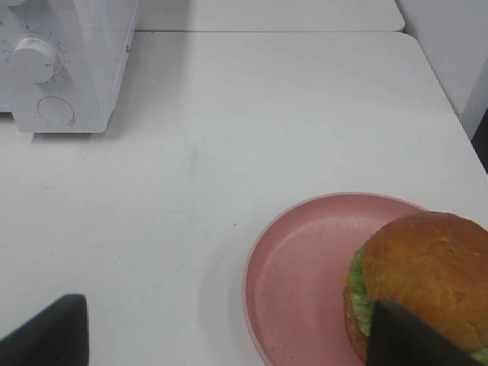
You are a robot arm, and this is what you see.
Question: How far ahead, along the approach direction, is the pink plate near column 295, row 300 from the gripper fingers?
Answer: Close to 9 inches.

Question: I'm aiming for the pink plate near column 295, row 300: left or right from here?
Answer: The answer is right.

